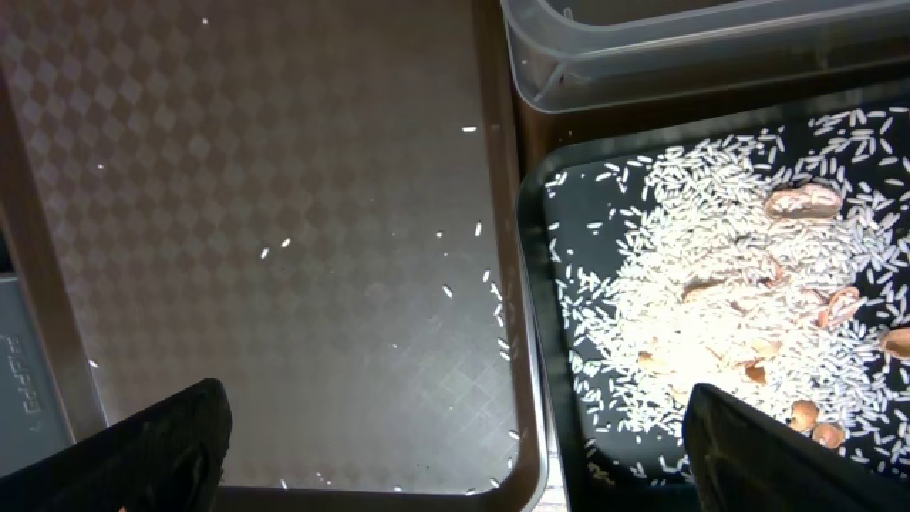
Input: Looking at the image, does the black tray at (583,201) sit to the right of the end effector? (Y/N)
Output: Y
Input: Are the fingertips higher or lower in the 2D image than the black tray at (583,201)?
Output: lower
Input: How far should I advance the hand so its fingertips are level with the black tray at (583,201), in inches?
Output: 5.1 inches
